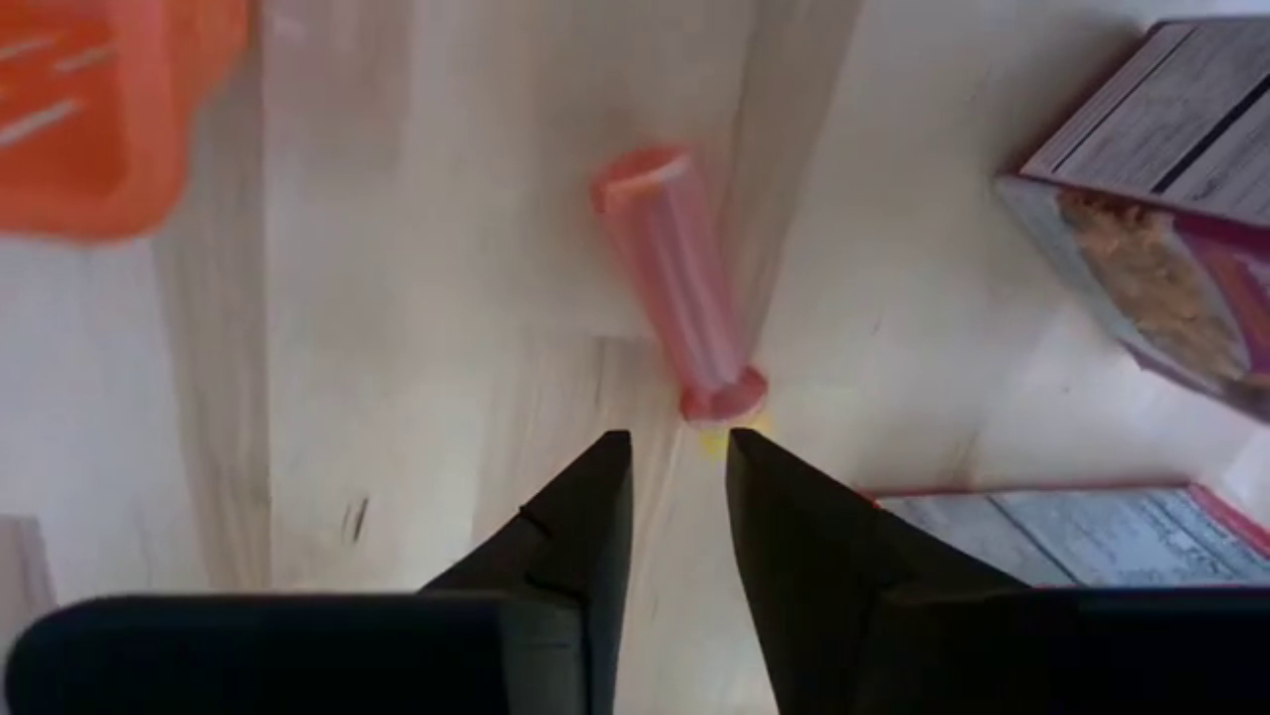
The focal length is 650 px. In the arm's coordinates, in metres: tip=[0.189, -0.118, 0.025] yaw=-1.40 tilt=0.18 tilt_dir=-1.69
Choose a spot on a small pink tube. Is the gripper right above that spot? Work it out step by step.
Small pink tube: at (679, 281)
Where the gripper would land: (649, 369)
Gap right in the image ≈ 0.004 m
Gap up in the image ≈ 0.023 m
Image right, in the arm's axes = (cos(yaw), sin(yaw)) = (cos(-1.40), sin(-1.40)) = (0.170, -0.985)
Image up, in the arm's axes = (-sin(yaw), cos(yaw)) = (0.985, 0.170)
Move = gap right × image right + gap up × image up = 0.004 × (0.170, -0.985) + 0.023 × (0.985, 0.170) = (0.023, 0.000) m
Target = tip + move = (0.189, -0.118) + (0.023, 0.000) = (0.212, -0.118) m
Distance to move = √(0.023² + 0.000²) = 0.023 m
Lined up (within 0.02 m)? 0.023 ≥ 0.02, so no
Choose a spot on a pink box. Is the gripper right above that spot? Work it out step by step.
Pink box: at (1171, 199)
Where the gripper would land: (649, 369)
Gap right in the image ≈ 0.079 m
Gap up in the image ≈ 0.042 m
Image right, in the arm's axes = (cos(yaw), sin(yaw)) = (cos(-1.40), sin(-1.40)) = (0.170, -0.985)
Image up, in the arm's axes = (-sin(yaw), cos(yaw)) = (0.985, 0.170)
Move = gap right × image right + gap up × image up = 0.079 × (0.170, -0.985) + 0.042 × (0.985, 0.170) = (0.055, -0.071) m
Target = tip + move = (0.189, -0.118) + (0.055, -0.071) = (0.244, -0.189) m
Distance to move = √(0.055² + (-0.071)²) = 0.090 m
Lined up (within 0.02 m)? 0.090 ≥ 0.02, so no
